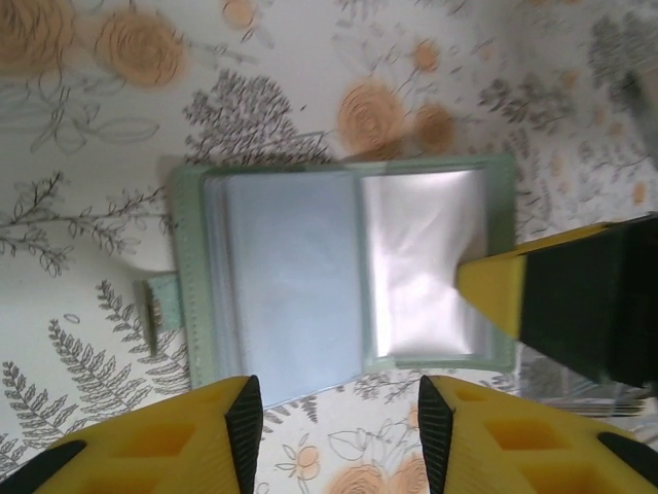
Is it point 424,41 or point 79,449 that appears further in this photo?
point 424,41

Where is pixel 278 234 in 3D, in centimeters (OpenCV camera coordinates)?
(-2.3, -0.6, 17.0)

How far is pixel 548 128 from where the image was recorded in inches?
10.88

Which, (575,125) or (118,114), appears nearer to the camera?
(118,114)

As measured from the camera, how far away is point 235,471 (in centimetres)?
7.4

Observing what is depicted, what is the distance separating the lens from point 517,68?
256mm

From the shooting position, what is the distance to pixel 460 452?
0.066 metres

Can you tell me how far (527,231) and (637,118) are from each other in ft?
0.586

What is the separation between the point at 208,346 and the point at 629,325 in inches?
6.13

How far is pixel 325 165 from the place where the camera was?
0.186 metres

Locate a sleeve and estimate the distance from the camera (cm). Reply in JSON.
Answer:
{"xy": [422, 258], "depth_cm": 19.0}

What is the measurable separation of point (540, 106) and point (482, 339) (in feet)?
0.568

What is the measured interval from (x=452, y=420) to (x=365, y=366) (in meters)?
0.130

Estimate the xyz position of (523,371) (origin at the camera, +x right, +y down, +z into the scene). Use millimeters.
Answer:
(132, 85, 274)

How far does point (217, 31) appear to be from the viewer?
160 mm

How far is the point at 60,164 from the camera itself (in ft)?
0.446

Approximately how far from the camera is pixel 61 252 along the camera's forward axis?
138 millimetres
